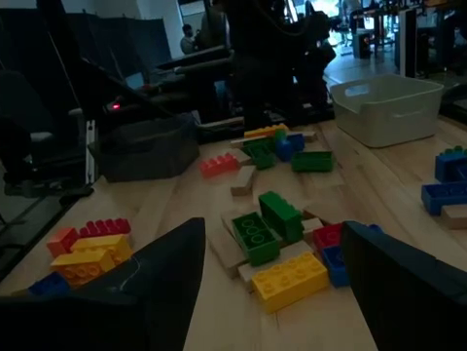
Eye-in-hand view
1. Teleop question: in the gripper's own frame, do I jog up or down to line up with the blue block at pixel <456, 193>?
It's down.
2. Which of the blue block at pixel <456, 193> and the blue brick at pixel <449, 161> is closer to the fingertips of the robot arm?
Closer one's the blue block.
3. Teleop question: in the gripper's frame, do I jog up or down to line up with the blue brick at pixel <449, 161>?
Move the gripper down.
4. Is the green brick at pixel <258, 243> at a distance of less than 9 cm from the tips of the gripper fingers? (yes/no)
No.
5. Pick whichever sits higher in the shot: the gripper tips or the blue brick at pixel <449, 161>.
The blue brick at pixel <449, 161> is higher in the shot.
